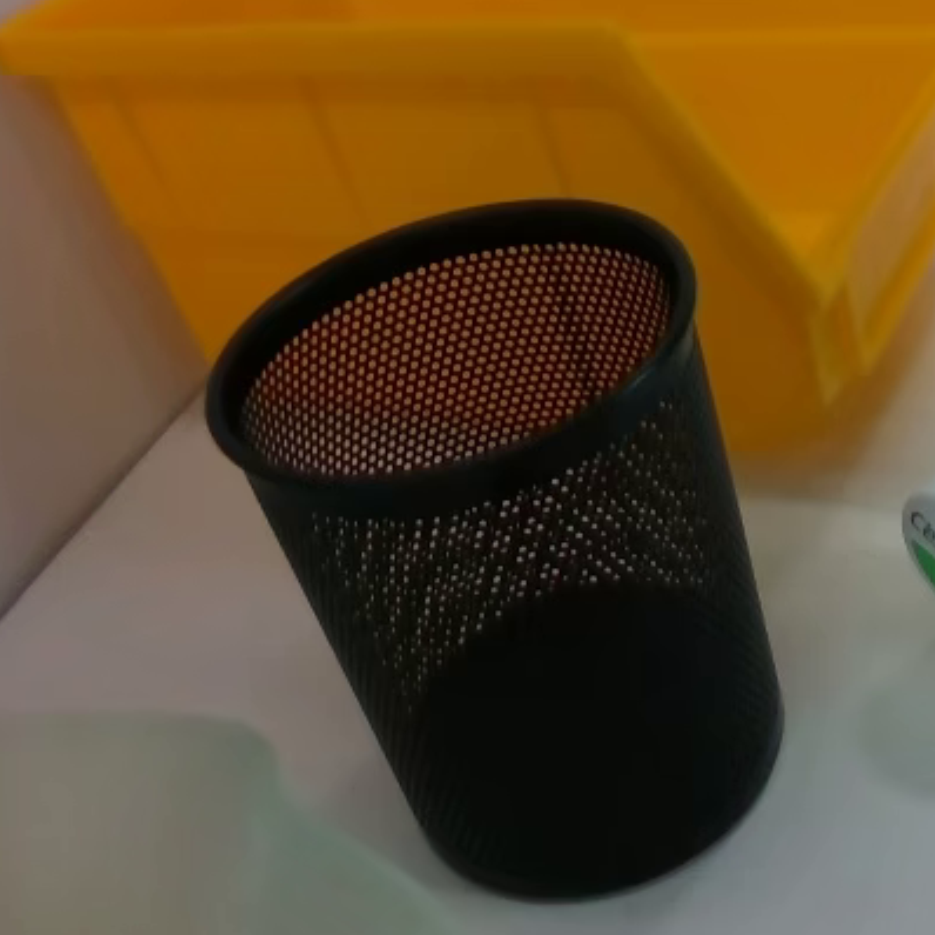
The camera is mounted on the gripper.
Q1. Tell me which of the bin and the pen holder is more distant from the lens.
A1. The bin.

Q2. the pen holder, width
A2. 7.4 cm.

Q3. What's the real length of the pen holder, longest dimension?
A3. 12.9 cm.

